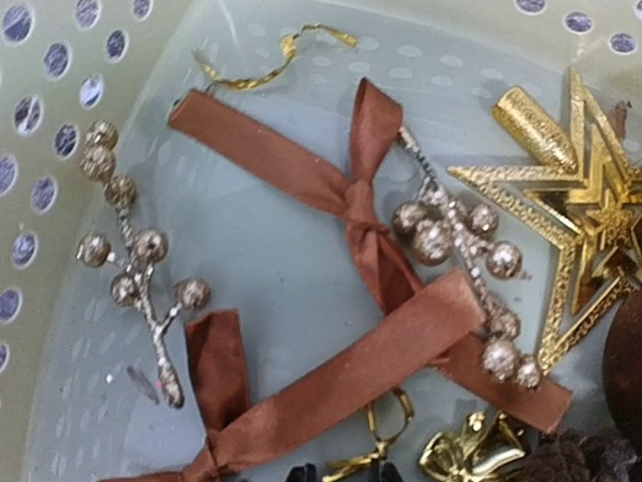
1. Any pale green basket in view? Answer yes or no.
Yes
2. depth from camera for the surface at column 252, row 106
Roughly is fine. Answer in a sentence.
The surface at column 252, row 106 sits 11 centimeters from the camera.
